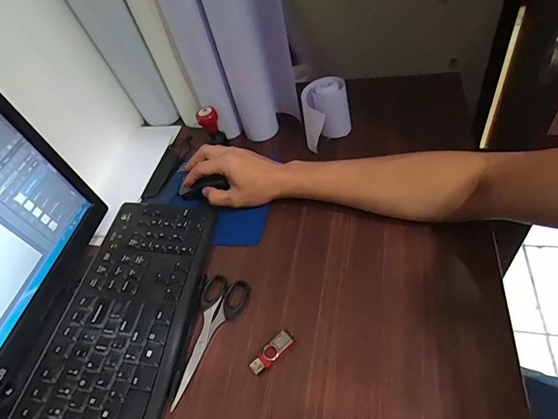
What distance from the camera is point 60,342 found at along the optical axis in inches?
16.60

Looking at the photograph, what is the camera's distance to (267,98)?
625 millimetres

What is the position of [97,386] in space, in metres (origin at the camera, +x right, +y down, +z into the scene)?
(-0.193, 0.188, 0.388)

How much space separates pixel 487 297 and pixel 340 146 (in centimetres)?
33.4

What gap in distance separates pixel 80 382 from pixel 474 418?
0.417 meters

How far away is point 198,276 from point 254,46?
0.345m

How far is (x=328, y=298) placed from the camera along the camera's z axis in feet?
1.404

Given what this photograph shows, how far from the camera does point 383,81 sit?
75.8 cm

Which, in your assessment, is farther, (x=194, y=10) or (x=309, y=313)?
(x=194, y=10)

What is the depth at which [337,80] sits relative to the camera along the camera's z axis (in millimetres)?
561

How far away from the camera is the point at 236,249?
0.497 metres

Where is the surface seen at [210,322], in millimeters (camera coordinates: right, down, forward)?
(-82, 135, 434)

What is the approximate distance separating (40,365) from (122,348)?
0.302ft

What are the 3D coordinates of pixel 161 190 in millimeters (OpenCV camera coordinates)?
(-192, -31, 599)

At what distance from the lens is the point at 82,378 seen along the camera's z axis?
39.5 cm

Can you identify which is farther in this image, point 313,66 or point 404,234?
point 313,66

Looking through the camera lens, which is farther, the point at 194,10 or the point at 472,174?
the point at 194,10

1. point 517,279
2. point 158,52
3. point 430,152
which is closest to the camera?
point 430,152

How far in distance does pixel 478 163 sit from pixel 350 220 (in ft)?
0.530

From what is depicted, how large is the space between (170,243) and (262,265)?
0.428 ft

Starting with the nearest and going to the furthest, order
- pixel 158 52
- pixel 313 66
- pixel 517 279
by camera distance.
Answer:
1. pixel 158 52
2. pixel 313 66
3. pixel 517 279

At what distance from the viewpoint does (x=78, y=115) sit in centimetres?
57.6

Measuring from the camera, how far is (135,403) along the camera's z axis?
37.8 centimetres
